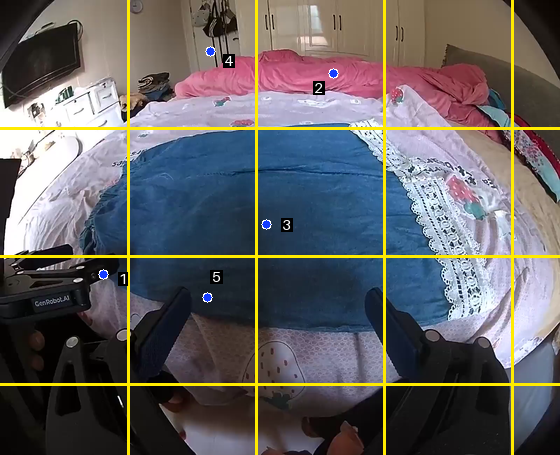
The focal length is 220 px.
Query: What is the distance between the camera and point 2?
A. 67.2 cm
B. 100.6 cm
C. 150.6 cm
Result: A
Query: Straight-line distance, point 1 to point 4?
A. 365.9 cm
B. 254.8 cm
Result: A
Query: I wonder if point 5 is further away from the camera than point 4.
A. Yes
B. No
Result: B
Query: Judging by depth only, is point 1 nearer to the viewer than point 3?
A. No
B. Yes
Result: B
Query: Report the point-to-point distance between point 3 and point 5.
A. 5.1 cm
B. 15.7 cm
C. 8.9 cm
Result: C
